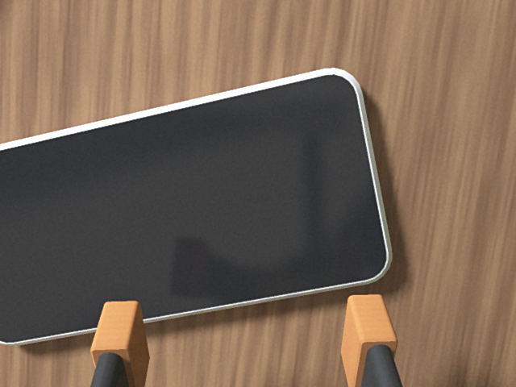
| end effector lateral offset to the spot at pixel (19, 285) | 8 cm to the left. |
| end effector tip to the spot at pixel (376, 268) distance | 5 cm. |
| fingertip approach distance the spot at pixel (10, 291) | 3 cm. |
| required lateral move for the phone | Left. |
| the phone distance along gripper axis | 4 cm. |
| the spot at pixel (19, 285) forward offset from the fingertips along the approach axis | 3 cm. |
